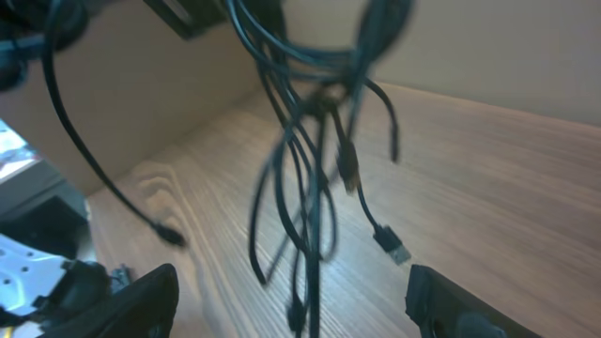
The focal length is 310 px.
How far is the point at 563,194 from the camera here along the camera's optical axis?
425mm

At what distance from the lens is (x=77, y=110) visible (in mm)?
782

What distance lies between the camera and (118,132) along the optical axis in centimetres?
85.7

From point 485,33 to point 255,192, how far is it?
531mm

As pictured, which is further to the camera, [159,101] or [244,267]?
[159,101]

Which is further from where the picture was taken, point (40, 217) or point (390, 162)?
point (40, 217)

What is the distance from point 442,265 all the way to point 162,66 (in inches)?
33.08

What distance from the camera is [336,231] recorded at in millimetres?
503

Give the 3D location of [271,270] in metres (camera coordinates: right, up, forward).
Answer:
(-0.041, -0.164, 0.487)

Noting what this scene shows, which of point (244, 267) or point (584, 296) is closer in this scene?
point (584, 296)

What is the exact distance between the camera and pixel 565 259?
1.198 ft

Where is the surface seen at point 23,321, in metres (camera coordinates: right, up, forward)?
(-0.303, -0.170, 0.335)

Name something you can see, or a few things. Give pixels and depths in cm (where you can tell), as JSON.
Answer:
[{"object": "cables", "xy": [310, 188]}, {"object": "small USB plug", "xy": [394, 249], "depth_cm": 44.7}]

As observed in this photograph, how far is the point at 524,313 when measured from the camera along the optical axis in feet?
1.111

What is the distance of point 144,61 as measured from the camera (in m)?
0.824

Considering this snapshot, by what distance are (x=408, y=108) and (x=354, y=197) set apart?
0.284 meters

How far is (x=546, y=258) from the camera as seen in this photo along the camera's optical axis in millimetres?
373

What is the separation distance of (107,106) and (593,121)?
1.058 metres
